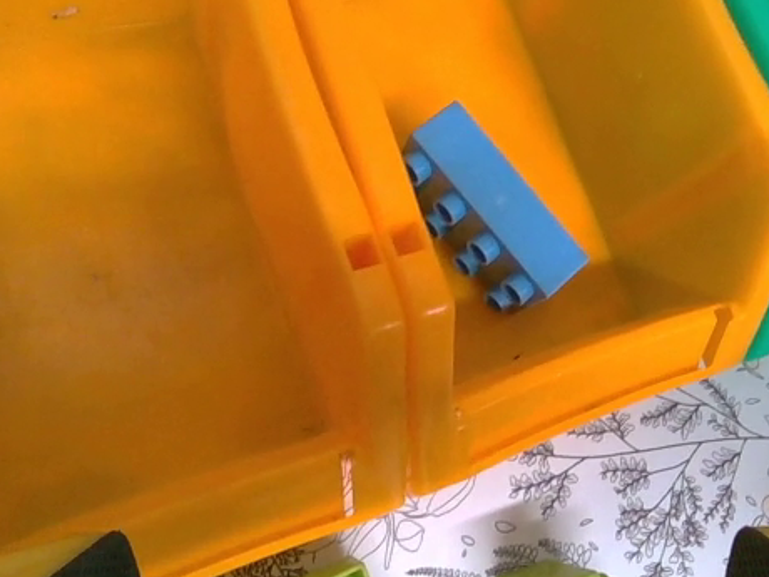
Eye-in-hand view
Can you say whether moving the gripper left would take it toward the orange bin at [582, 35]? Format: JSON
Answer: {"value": false}
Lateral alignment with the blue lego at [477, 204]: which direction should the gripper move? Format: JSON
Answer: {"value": "right"}
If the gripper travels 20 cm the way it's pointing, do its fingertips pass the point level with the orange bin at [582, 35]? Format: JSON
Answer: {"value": true}
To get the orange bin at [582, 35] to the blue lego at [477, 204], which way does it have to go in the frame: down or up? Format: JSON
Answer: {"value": "down"}
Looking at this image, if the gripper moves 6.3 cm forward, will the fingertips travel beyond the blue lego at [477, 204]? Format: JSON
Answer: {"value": false}
